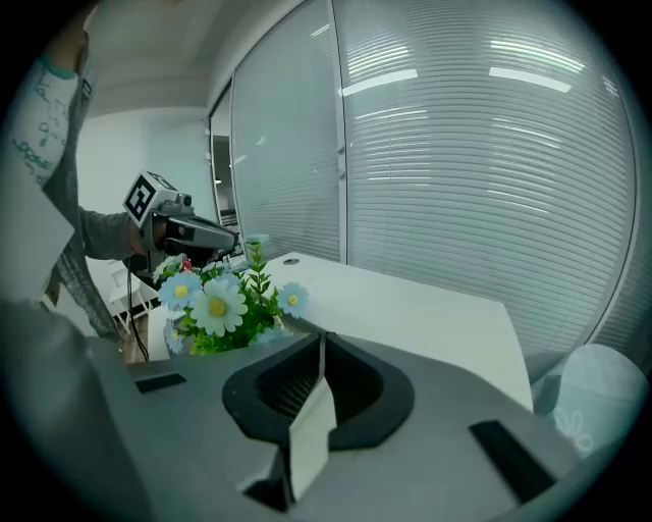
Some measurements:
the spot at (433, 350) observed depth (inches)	8
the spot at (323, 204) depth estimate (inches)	27
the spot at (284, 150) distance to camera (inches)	28
